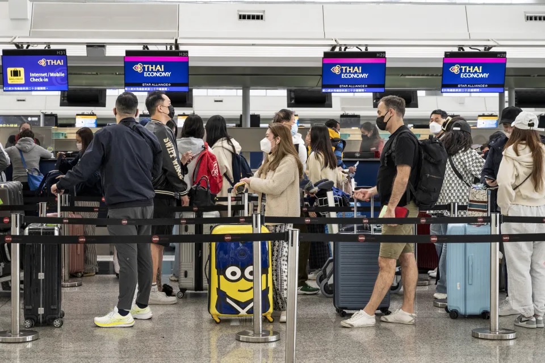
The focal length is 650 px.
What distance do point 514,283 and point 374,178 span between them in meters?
5.00

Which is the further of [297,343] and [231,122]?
[231,122]

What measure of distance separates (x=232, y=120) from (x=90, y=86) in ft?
19.5

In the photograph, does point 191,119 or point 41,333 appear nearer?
point 41,333

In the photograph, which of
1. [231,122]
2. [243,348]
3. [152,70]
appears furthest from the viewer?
[231,122]

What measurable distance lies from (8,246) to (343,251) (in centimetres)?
316

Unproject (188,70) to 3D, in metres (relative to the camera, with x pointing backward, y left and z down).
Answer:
(-11.07, 1.44, -1.90)

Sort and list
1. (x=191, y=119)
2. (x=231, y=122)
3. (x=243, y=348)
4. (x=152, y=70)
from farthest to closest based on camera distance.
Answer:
(x=231, y=122) > (x=152, y=70) > (x=191, y=119) > (x=243, y=348)

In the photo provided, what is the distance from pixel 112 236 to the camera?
4.19 m

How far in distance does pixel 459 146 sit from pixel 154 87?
658 cm

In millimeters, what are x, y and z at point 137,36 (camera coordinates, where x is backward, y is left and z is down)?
(-11977, 2507, -2691)

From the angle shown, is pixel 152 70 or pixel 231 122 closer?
pixel 152 70

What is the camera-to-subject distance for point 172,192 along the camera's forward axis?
5531 mm

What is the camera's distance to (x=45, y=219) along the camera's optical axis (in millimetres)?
4648

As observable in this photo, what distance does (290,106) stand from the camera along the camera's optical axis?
632 inches

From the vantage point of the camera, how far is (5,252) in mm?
6000

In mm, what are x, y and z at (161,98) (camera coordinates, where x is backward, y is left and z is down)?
(-5438, 933, -697)

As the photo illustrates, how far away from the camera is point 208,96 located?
2094 centimetres

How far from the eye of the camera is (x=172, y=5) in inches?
486

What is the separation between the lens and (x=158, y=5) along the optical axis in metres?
12.2

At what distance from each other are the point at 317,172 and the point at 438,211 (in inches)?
49.4

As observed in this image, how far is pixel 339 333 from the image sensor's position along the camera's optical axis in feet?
14.7

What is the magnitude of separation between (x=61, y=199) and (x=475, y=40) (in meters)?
8.23
